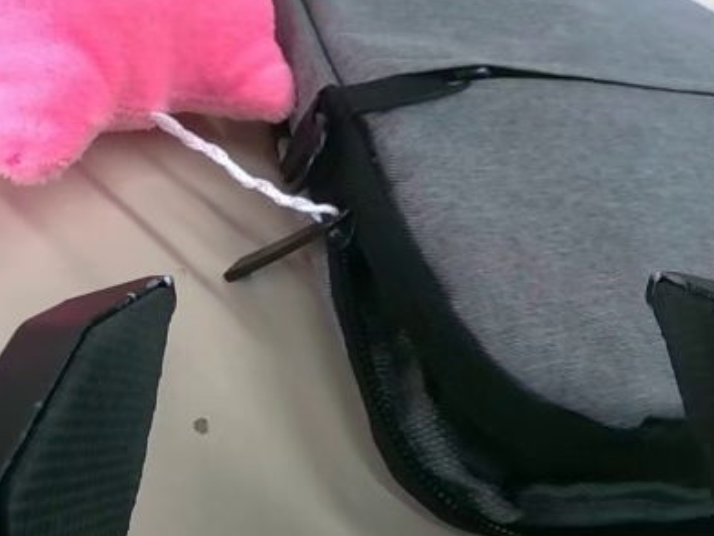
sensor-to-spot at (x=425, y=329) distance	137 mm
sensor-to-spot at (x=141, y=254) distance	140 mm
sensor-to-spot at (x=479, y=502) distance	133 mm
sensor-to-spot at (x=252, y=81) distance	169 mm
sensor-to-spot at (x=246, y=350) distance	137 mm
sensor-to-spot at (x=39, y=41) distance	131 mm
